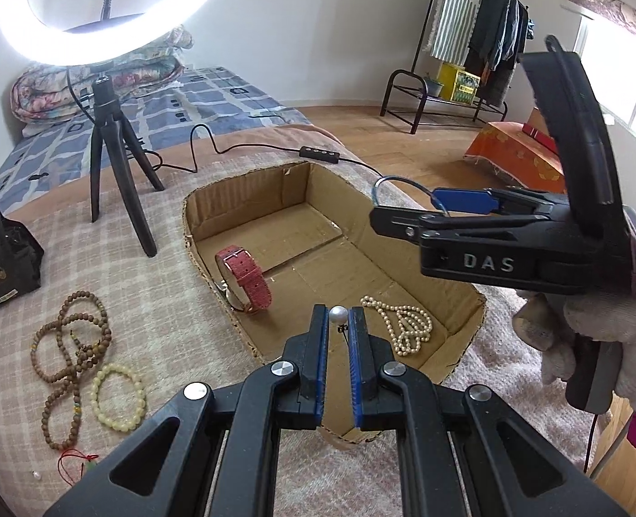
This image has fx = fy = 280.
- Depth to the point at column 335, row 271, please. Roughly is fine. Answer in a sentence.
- The range from the camera to the point at column 335, row 271 is 0.28 m.
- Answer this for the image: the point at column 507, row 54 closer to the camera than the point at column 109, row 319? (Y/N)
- N.
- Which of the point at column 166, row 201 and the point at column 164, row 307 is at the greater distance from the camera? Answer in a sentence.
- In terms of distance to the camera, between the point at column 166, row 201 and the point at column 164, row 307 the larger belongs to the point at column 166, row 201.
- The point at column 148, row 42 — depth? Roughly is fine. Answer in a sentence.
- The z-distance from the camera to the point at column 148, row 42 is 0.59 m.
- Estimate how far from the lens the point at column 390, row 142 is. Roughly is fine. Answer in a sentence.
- Along the camera's viewing axis, the point at column 390, row 142 is 1.42 m out.
